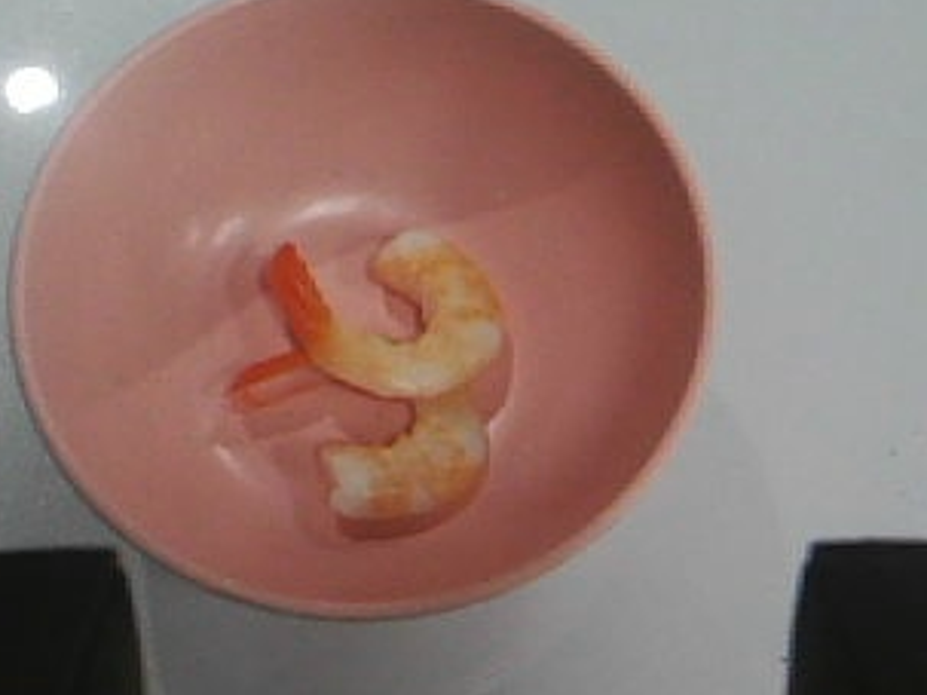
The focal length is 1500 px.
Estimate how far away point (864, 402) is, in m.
0.341
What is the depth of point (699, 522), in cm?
32.9
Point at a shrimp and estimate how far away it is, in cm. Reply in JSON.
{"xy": [429, 466], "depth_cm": 31.8}
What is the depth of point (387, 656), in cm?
31.7
